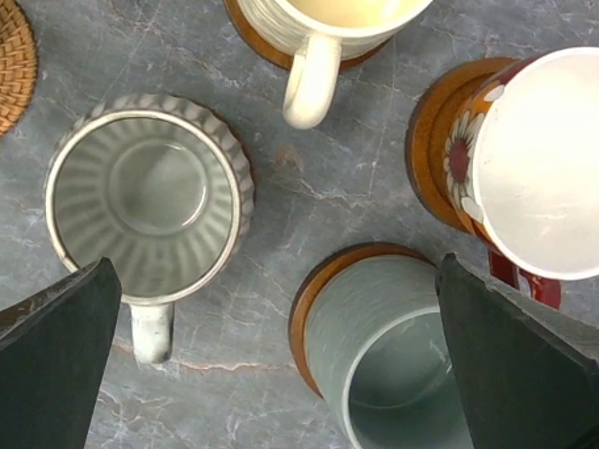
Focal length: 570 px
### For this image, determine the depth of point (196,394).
0.356 metres.

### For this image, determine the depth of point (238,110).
0.329 metres.

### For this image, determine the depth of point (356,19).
0.316 metres.

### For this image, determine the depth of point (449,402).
0.341 metres.

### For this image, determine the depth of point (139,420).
0.353 metres.

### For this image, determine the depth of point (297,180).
0.342 metres.

